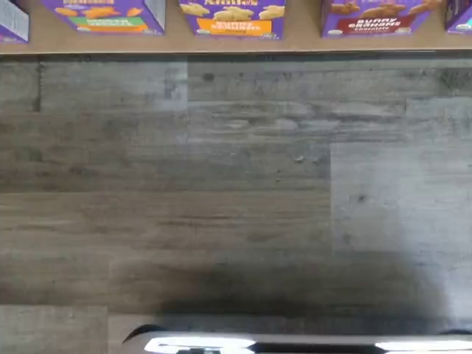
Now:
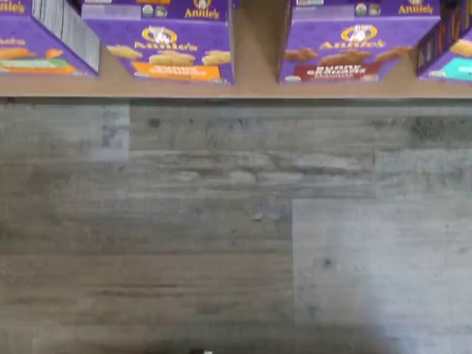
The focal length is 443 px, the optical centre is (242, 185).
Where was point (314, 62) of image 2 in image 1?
[356, 15]
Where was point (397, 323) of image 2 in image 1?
[422, 250]
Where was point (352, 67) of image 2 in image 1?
[389, 20]
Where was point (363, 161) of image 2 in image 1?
[396, 108]
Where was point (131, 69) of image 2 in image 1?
[195, 26]
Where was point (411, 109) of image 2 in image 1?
[439, 61]
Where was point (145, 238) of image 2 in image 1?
[202, 177]
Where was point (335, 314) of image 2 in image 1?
[367, 242]
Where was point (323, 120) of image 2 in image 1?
[359, 72]
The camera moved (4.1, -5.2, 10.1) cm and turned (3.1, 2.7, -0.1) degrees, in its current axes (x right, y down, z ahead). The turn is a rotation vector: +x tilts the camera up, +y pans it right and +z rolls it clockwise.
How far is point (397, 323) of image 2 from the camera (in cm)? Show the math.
Match in image 1: (422, 250)
Lens distortion: small
Corrected for the turn = (422, 250) rotated by (-3.1, -2.7, 0.1) degrees = (400, 274)
Parallax in y = 274 − 323 = -49 px
Pixels from centre = 274 − 185 = 89 px
Depth = (focal length × move down − pixels from centre × move ahead) / parallax = (443 × (-5.2) − 89 × 10.1) / (-49) = (-2303.6 − 898.9) / (-49) = -3202.5 / (-49) = 65.4 cm
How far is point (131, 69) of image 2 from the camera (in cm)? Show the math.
Match in image 1: (195, 26)
Lens distortion: small
Corrected for the turn = (195, 26) rotated by (-3.1, -2.7, 0.1) degrees = (175, 52)
Parallax in x = 175 − 131 = 44 px
Pixels from centre = 175 − 242 = -67 px
Depth = (focal length × move right − pixels from centre × move ahead) / parallax = (443 × 4.1 − (-67) × 10.1) / 44 = (1816.3 − (-676.7)) / 44 = 2493 / 44 = 56.7 cm
